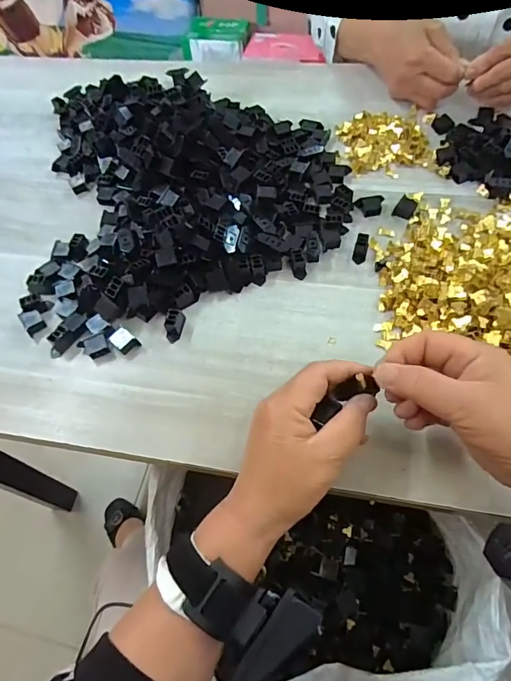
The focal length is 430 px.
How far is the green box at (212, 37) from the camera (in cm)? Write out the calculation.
Edge pixels: (184, 39), (249, 39)
Physical size ≈ 21.8 cm
Size in pixels = 249 - 184 = 65 px
Distance = focal length * physical size / size in pixels = 430 * 21.8 / 65 = 144.2 cm
